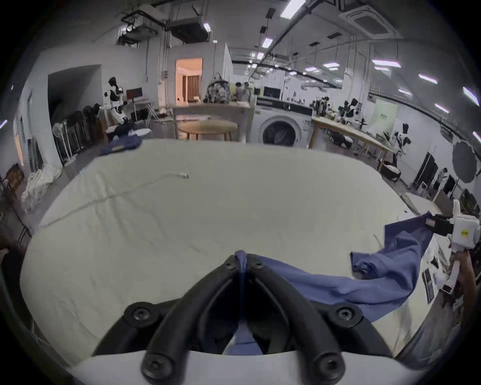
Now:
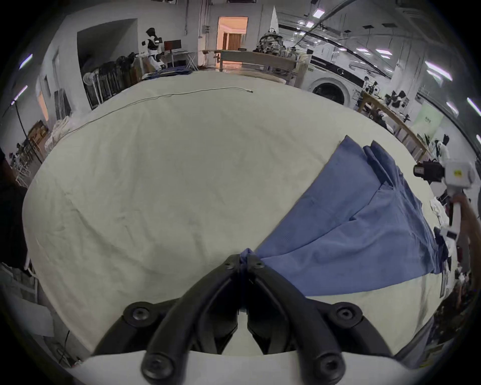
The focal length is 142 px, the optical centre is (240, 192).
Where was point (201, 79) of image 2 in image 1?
[146, 157]
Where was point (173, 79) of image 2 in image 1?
[122, 159]
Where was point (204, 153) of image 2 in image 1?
[144, 282]
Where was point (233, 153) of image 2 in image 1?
[164, 280]
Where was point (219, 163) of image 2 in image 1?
[155, 291]
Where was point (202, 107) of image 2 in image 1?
[140, 218]
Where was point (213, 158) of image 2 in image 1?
[151, 287]
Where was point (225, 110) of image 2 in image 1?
[158, 219]
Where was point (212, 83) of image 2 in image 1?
[154, 167]
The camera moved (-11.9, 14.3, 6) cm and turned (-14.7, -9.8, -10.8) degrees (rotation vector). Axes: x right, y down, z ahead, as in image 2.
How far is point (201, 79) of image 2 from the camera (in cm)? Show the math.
Match in image 1: (146, 157)
Lens distortion: too large to triangulate
Estimated depth ≈ 49.6 cm
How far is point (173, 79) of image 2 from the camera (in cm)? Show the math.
Match in image 1: (122, 159)
Lens distortion: too large to triangulate
Estimated depth ≈ 49.3 cm
